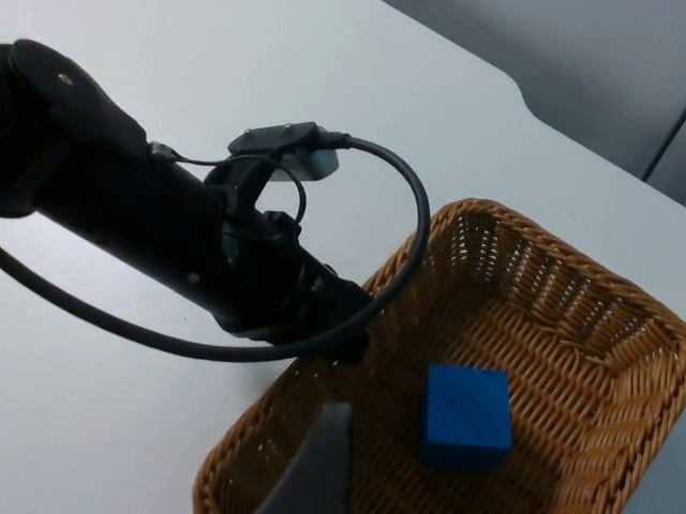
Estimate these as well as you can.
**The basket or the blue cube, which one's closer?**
The blue cube.

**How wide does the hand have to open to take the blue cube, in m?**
0.051 m.

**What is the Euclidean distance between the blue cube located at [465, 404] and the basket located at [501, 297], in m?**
0.128 m.

